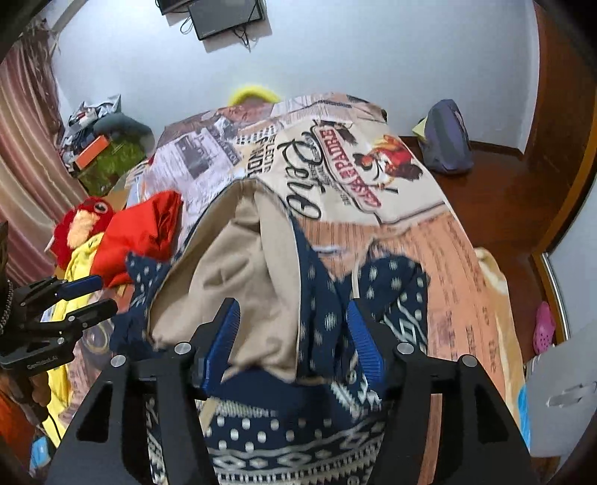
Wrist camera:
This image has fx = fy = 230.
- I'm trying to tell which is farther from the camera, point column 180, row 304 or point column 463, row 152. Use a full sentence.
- Of point column 180, row 304 and point column 463, row 152, the more remote from the camera is point column 463, row 152.
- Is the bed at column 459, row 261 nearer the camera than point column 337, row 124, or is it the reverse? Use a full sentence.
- Looking at the bed at column 459, row 261 and point column 337, row 124, what sits nearer the lens is the bed at column 459, row 261.
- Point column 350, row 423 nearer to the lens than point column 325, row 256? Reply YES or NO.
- YES
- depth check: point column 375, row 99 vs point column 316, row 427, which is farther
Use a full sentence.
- Of the two, point column 375, row 99 and point column 316, row 427, the farther is point column 375, row 99.
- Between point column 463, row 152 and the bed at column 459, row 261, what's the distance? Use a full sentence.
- The straight-line distance between point column 463, row 152 and the bed at column 459, row 261 is 1.209 m.
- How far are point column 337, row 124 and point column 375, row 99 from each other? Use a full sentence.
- The straight-line distance between point column 337, row 124 and point column 375, row 99 is 0.974 m.
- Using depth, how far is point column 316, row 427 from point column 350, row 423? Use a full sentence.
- Point column 316, row 427 and point column 350, row 423 sit about 0.033 m from each other.
